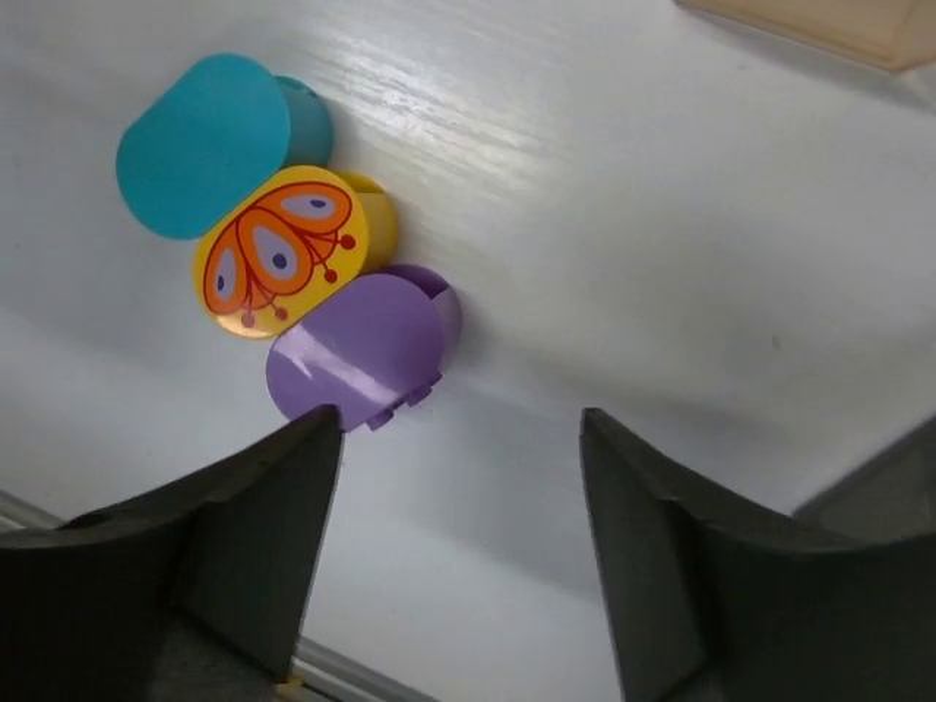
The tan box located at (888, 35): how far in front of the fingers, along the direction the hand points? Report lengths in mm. Roughly 92 millimeters.
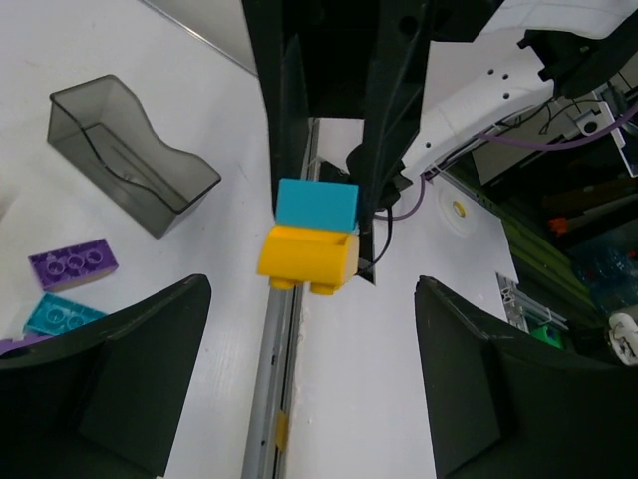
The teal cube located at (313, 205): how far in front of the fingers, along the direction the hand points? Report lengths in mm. Roughly 30 millimeters.
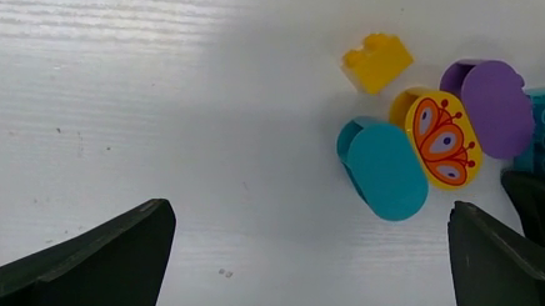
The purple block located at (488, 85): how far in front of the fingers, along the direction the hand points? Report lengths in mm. Roughly 136 millimeters.
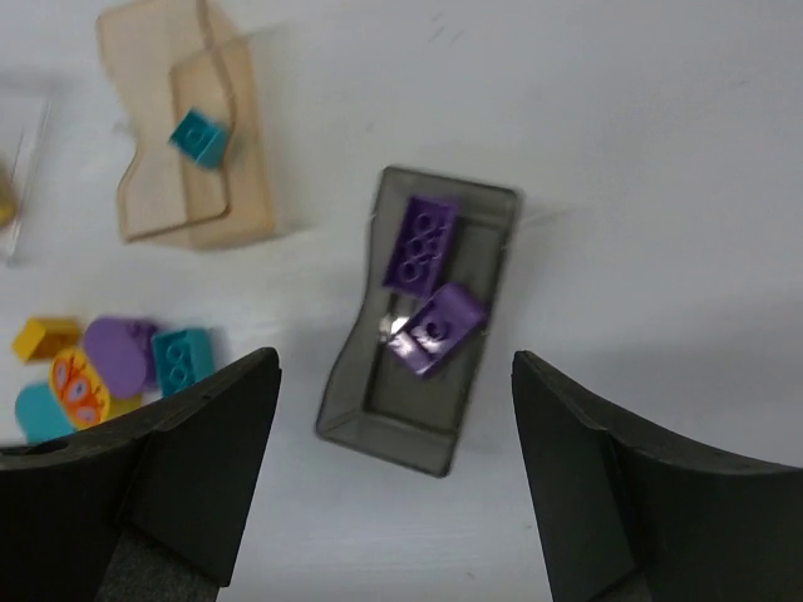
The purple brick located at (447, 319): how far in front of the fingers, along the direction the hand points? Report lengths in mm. Roughly 105 millimeters.
